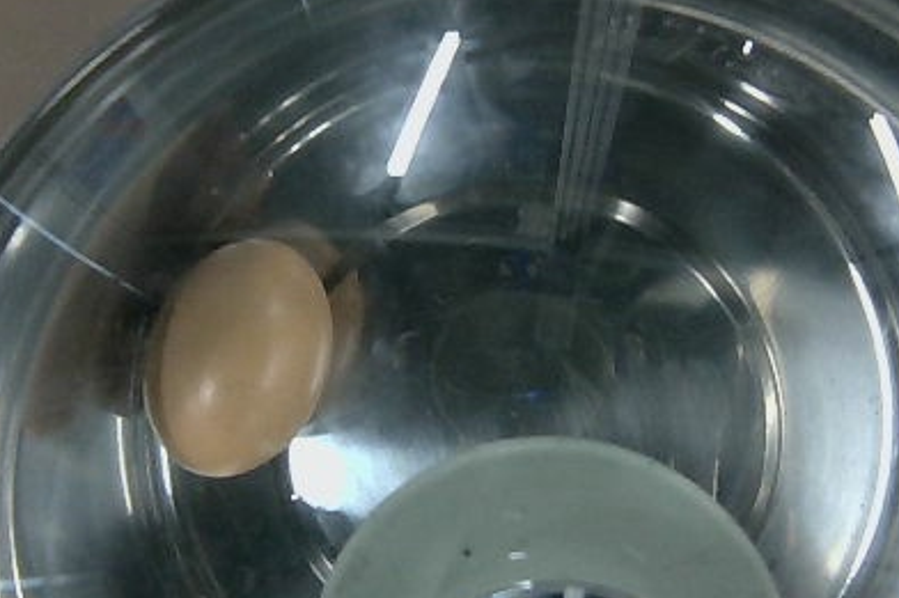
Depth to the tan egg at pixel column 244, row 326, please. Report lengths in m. 0.246 metres.
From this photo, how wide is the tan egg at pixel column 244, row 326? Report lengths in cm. Around 4.0 centimetres across.
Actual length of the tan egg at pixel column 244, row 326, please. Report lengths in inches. Around 2.3 inches long.
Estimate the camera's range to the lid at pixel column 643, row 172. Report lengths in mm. Approximately 270 millimetres.
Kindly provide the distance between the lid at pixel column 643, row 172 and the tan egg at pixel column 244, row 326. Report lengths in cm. It comes to 10.6 centimetres.
